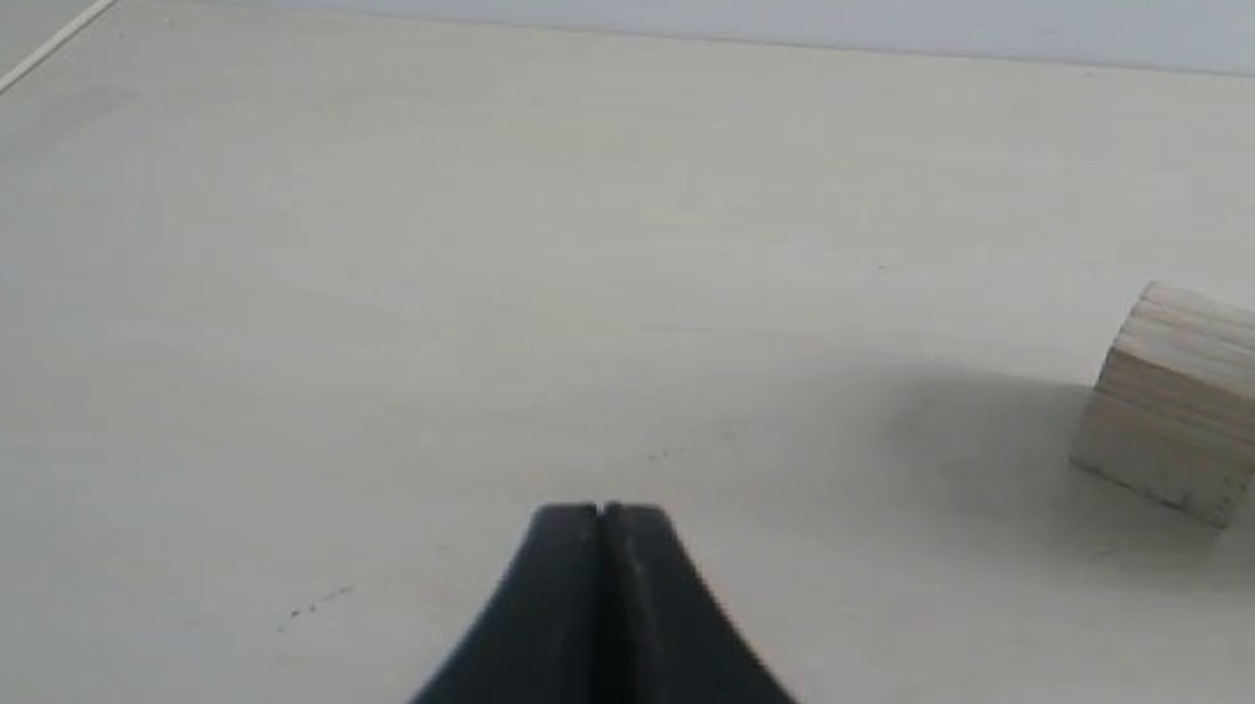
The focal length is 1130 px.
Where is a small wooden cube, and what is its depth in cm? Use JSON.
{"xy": [1196, 379], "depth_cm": 34.3}
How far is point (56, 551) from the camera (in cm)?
34.0
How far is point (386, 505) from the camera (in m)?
0.358
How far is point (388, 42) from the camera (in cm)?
64.9
